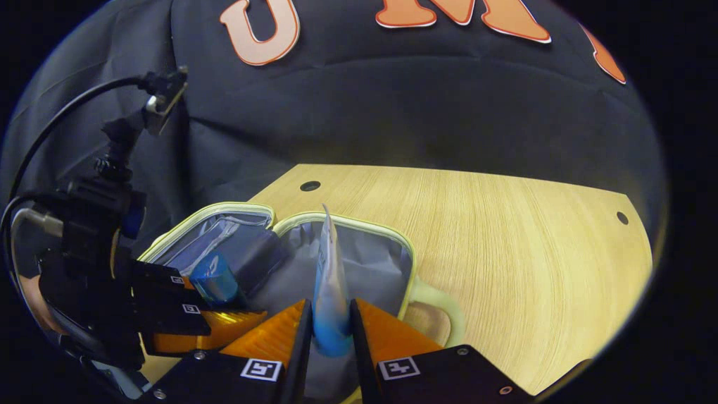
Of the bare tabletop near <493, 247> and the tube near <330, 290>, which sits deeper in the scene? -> the bare tabletop
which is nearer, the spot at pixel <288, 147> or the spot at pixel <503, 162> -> the spot at pixel <503, 162>
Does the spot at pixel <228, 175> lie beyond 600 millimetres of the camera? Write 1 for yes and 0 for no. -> 1
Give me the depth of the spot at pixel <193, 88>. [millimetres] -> 536 millimetres
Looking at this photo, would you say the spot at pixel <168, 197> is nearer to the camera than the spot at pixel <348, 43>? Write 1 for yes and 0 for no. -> 0
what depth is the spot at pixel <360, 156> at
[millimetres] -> 603 millimetres
